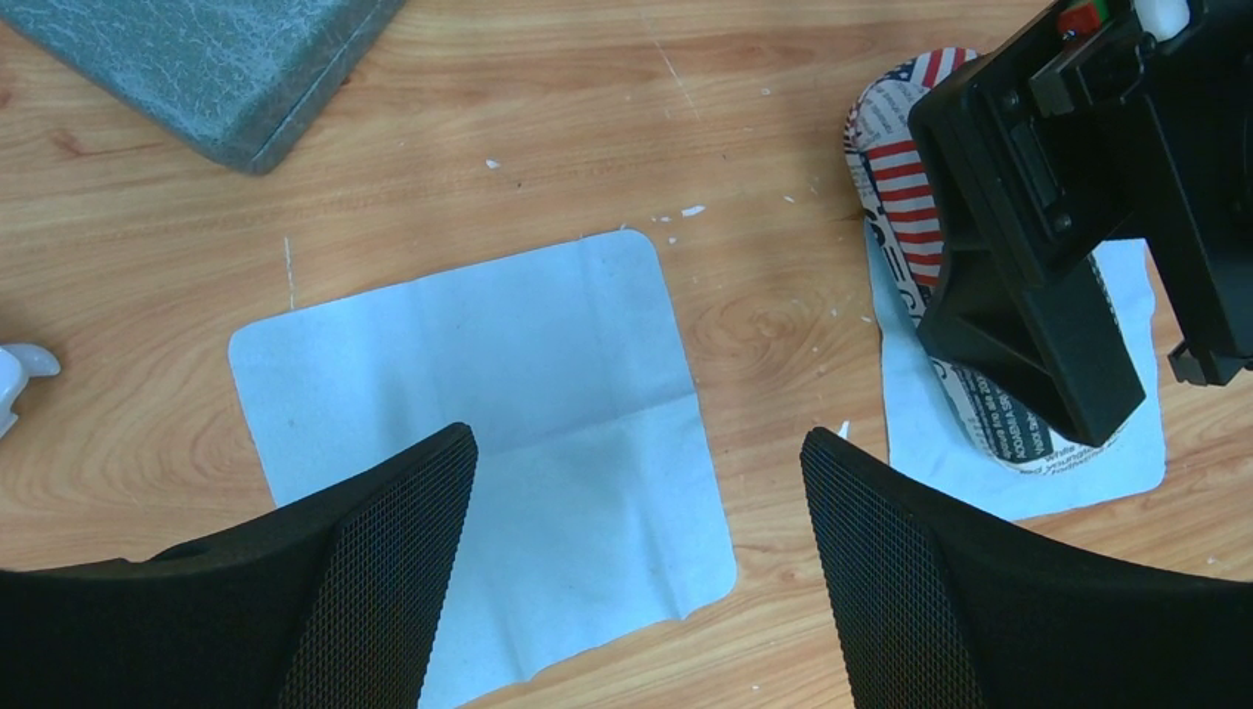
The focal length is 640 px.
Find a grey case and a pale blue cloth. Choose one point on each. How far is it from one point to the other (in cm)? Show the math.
Grey case: at (228, 67), depth: about 15.8 cm
Pale blue cloth: at (523, 346), depth: about 20.9 cm
Offset in the image plane: about 9.5 cm
Depth offset = 20.9 - 15.8 = 5.1 cm
Straight-line distance = sqrt(offset in the image plane^2 + depth offset^2) = sqrt(9.5^2 + 5.1^2) = 10.8 cm
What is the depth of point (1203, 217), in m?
0.127
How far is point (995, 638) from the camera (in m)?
0.070
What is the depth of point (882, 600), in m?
0.102
